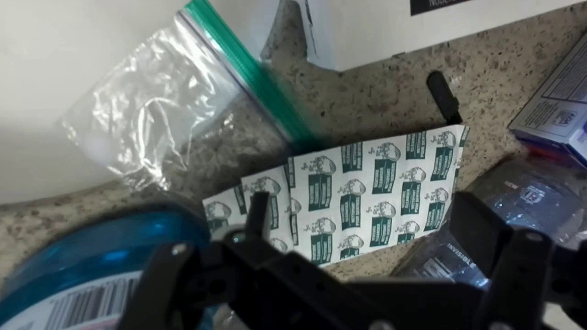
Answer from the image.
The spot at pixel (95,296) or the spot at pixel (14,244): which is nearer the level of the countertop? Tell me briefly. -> The spot at pixel (14,244) is lower.
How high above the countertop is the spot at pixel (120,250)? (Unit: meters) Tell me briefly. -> Its height is 0.039 m.
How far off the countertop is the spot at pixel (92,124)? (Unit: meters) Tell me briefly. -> It's 0.000 m up.
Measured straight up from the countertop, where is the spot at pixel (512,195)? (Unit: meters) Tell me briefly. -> It's 0.031 m up.
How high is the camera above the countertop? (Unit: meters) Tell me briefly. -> It's 0.194 m up.
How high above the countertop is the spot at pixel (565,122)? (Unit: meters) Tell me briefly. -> It's 0.038 m up.
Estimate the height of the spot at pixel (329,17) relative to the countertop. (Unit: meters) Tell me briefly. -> Its height is 0.040 m.
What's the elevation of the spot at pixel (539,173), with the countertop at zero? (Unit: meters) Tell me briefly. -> Its height is 0.032 m.
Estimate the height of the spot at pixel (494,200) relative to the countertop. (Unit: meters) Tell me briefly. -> It's 0.023 m up.
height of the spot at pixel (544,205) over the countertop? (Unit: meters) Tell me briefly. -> It's 0.050 m up.
